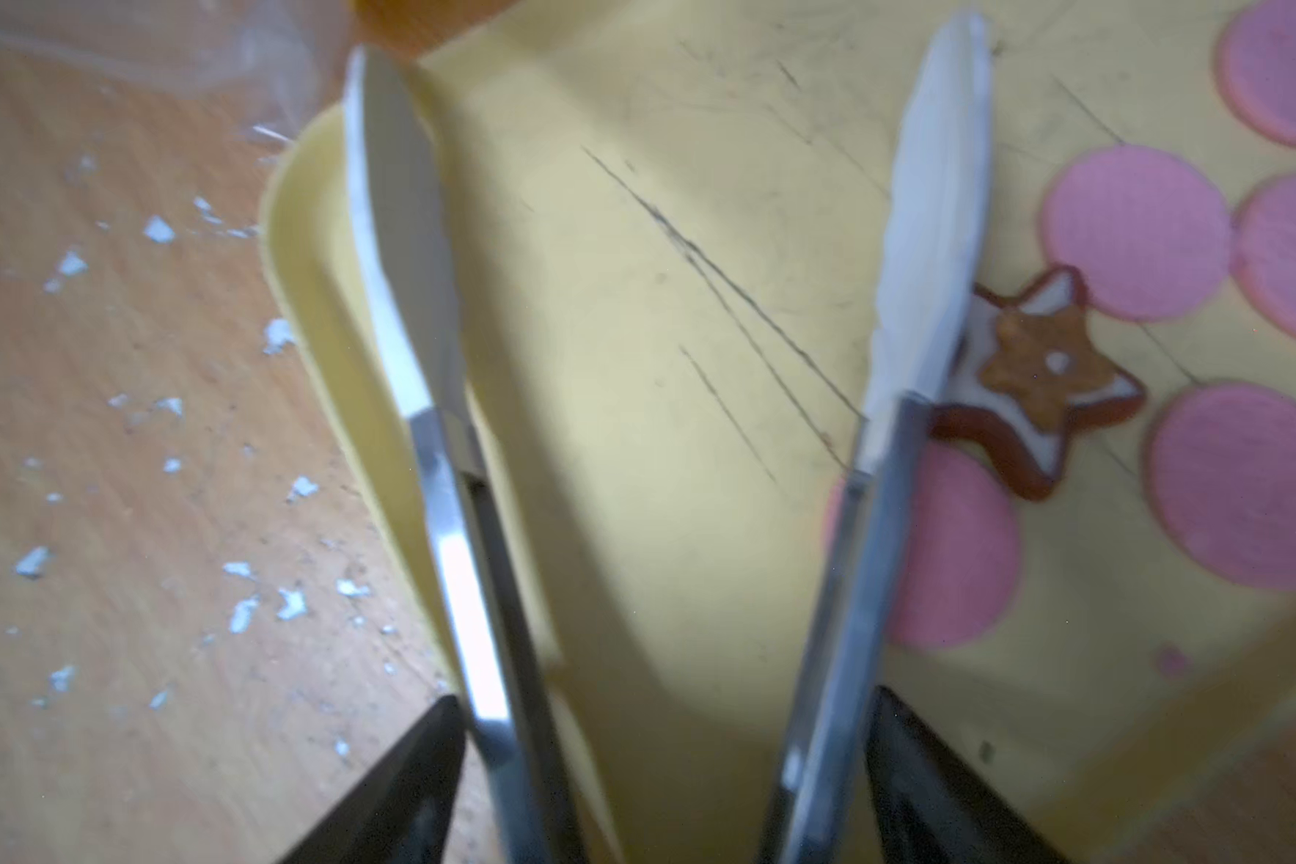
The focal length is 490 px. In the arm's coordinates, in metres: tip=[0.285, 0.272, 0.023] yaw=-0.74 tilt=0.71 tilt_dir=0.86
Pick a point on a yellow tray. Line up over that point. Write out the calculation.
Yellow tray: at (664, 305)
Where the gripper would land: (656, 701)
Offset right in the image ≈ 0.002 m
Offset up in the image ≈ 0.086 m
Image right, in the arm's axes = (cos(yaw), sin(yaw)) = (cos(-0.74), sin(-0.74)) = (0.738, -0.674)
Image up, in the arm's axes = (-sin(yaw), cos(yaw)) = (0.674, 0.738)
Move = offset right · image right + offset up · image up = 0.002 · (0.738, -0.674) + 0.086 · (0.674, 0.738) = (0.059, 0.062) m
New position = tip + move = (0.285, 0.272) + (0.059, 0.062) = (0.344, 0.334) m
Length of the move = √(0.059² + 0.062²) = 0.086 m
Lined up already (within 0.02 m)? 0.086 ≥ 0.02, so no
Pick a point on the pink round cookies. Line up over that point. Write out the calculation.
Pink round cookies: at (1135, 229)
Where the gripper would land: (656, 701)
Offset right in the image ≈ 0.119 m
Offset up in the image ≈ 0.104 m
Image right, in the arm's axes = (cos(yaw), sin(yaw)) = (cos(-0.74), sin(-0.74)) = (0.738, -0.674)
Image up, in the arm's axes = (-sin(yaw), cos(yaw)) = (0.674, 0.738)
Move = offset right · image right + offset up · image up = 0.119 · (0.738, -0.674) + 0.104 · (0.674, 0.738) = (0.158, -0.003) m
New position = tip + move = (0.285, 0.272) + (0.158, -0.003) = (0.443, 0.269) m
Length of the move = √(0.158² + (-0.003)²) = 0.158 m
Lined up already (within 0.02 m)? 0.158 ≥ 0.02, so no
